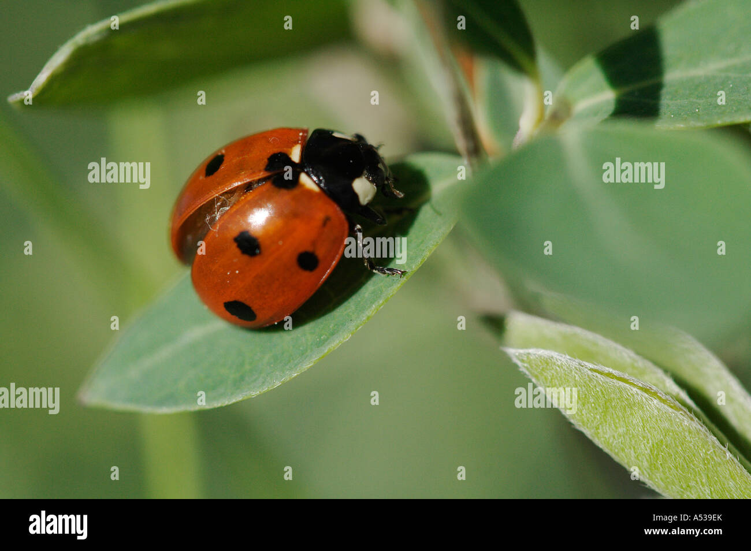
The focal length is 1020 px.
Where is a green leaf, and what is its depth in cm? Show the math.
Position in the image: (275, 351)
Edges: (86, 402), (453, 213)
Size in the image = √((453 − 86)² + (402 − 213)²) = 413 px
Actual size ≈ 1.1 cm
Depth = focal length × actual size / size in the image = 1020 × 1.1 / 413 = 2.7 cm
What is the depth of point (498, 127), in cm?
3.0
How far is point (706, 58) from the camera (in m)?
0.025
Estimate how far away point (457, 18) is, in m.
0.028
